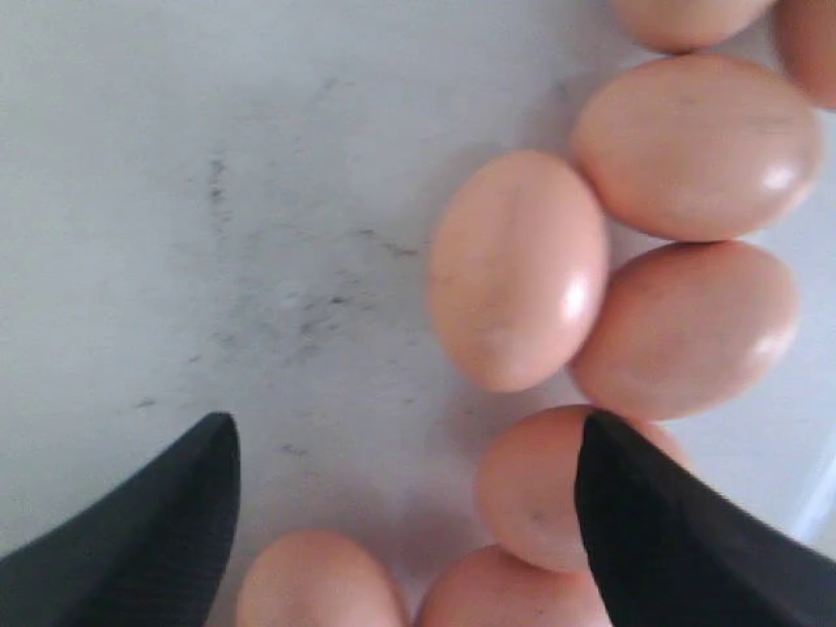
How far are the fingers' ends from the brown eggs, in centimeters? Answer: The fingertips are 4.4 centimeters from the brown eggs.
